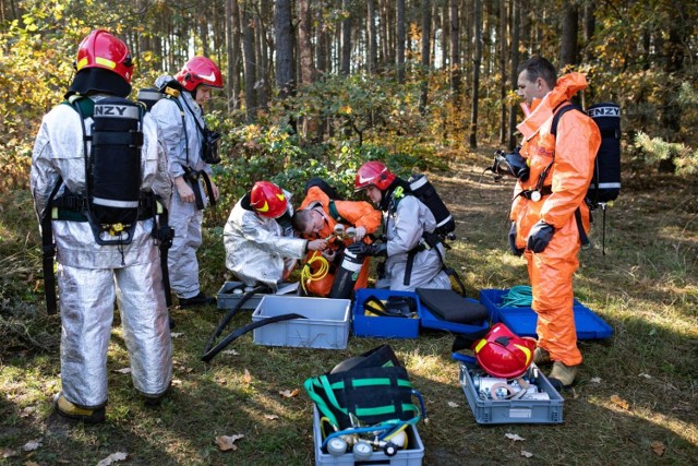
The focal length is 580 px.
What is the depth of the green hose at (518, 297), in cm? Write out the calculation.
Endpoints: (502, 296), (532, 296)
Real size ≈ 30.1 cm
Size in pixels = 532 - 502 = 30 px
Distance = focal length · real size / size in pixels = 580 · 30.1 / 30 = 581.9 cm
